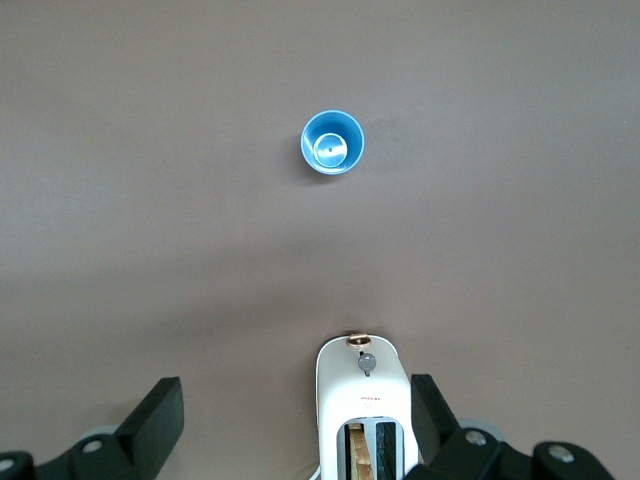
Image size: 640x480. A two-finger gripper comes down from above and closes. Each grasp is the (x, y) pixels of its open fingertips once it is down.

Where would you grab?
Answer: [[297, 137], [345, 177]]

